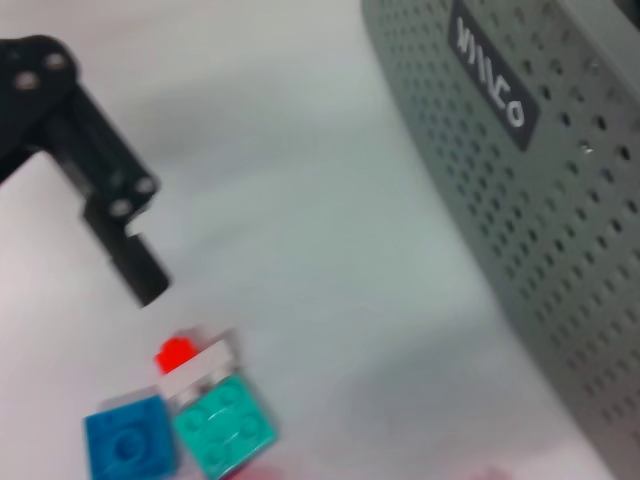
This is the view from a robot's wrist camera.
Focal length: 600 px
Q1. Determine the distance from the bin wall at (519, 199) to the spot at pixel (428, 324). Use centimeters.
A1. ~8 centimeters

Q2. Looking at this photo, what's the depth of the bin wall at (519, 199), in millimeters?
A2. ~210 millimeters

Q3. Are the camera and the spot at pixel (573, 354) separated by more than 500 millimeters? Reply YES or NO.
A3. NO

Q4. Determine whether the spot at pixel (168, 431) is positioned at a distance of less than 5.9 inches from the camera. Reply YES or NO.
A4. NO

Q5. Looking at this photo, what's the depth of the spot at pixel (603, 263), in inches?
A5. ~7 inches

